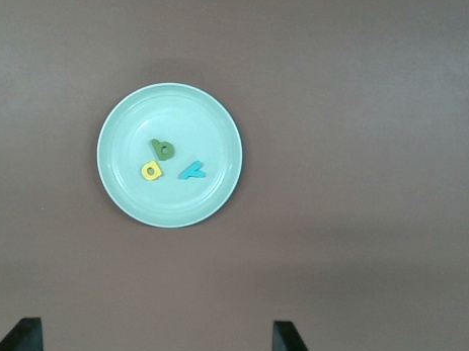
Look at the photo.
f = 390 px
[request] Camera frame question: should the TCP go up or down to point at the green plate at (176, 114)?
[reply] up
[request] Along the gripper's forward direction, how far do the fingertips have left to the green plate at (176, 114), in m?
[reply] 0.400 meters
